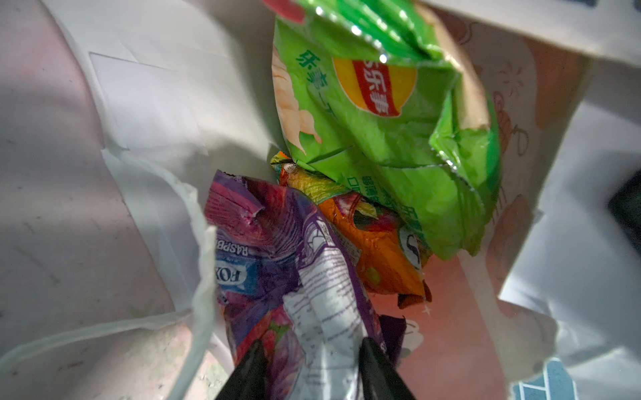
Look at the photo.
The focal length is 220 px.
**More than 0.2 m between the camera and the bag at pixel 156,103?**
No.

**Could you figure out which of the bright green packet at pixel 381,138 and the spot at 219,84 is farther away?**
The spot at 219,84.

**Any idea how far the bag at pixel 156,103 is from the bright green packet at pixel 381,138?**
0.110 m.

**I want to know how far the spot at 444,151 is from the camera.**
0.091 m.

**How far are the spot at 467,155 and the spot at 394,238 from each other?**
0.066 m.

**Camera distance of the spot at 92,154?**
0.089 m.

